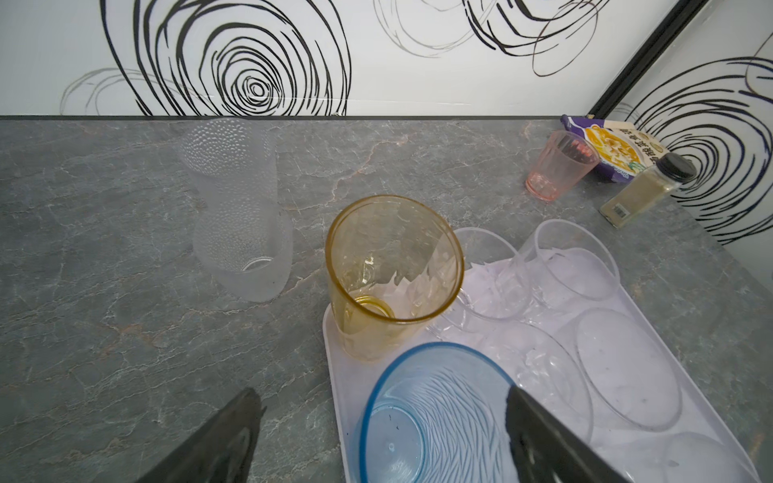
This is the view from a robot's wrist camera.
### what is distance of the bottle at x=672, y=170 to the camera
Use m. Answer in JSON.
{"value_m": 0.361}

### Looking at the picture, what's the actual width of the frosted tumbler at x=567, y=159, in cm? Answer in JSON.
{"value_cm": 6.5}

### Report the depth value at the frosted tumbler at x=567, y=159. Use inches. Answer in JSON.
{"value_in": 14.7}

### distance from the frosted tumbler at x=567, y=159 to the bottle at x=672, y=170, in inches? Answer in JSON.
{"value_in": 5.2}

